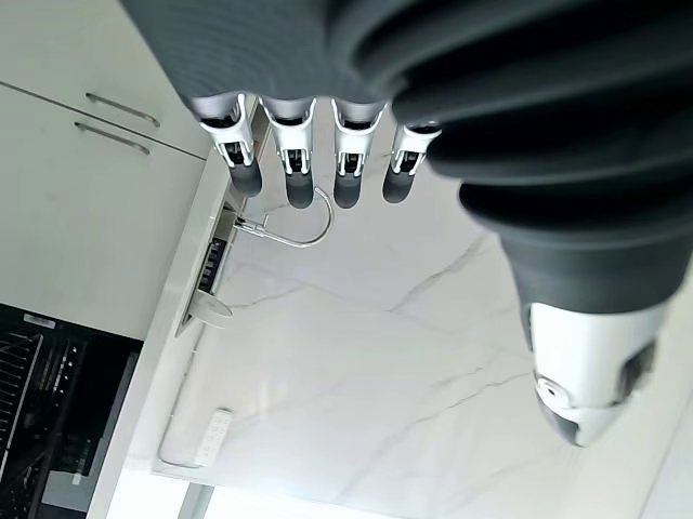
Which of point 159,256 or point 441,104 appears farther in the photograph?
point 159,256

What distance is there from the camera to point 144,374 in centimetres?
46.5

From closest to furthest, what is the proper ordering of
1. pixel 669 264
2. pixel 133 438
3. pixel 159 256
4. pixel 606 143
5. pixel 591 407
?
pixel 606 143
pixel 669 264
pixel 591 407
pixel 133 438
pixel 159 256

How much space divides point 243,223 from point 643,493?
1652 millimetres

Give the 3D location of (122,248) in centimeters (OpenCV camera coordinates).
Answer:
(-34.3, -4.5, 50.7)

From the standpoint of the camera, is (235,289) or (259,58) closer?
(259,58)

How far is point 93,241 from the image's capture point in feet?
1.639

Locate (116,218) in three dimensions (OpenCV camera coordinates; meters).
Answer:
(-0.348, -0.087, 0.501)

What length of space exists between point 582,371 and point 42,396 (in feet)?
2.341

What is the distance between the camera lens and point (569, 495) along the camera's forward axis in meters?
1.137

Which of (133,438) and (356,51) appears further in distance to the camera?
(133,438)

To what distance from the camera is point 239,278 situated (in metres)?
0.815

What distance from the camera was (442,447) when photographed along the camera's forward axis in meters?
1.015

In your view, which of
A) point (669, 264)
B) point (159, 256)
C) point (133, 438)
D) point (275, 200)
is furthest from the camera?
point (275, 200)

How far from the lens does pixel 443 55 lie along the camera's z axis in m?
0.061

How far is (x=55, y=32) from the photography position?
467 mm

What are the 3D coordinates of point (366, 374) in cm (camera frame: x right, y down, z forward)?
(3.5, 26.6, 93.4)

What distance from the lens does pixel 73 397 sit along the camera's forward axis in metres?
0.532

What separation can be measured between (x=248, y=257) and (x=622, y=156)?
80.2 cm

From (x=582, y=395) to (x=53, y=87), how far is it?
2.246 ft

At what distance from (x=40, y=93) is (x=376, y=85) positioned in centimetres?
62.6

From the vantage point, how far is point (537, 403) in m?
1.072

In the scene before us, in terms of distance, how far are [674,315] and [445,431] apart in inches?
34.52
